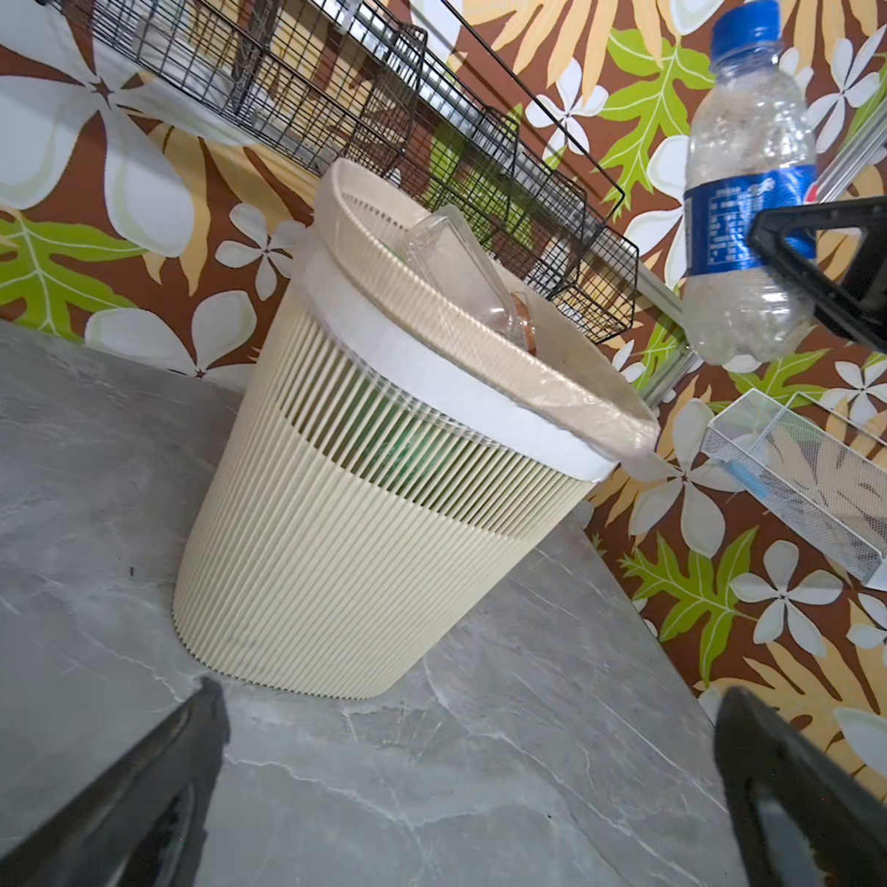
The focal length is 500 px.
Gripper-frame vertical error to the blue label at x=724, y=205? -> up 2.9 inches
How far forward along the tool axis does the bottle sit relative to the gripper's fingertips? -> 8.3 inches
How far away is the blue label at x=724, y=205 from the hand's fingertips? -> 10.1 inches
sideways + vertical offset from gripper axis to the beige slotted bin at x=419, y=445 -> left 0.9 inches and down 1.2 inches
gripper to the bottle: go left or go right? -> right
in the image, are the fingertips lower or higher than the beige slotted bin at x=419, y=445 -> lower
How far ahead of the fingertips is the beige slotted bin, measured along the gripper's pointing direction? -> 6.6 inches
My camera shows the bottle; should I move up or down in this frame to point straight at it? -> up
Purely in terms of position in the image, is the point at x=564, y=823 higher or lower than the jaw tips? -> lower
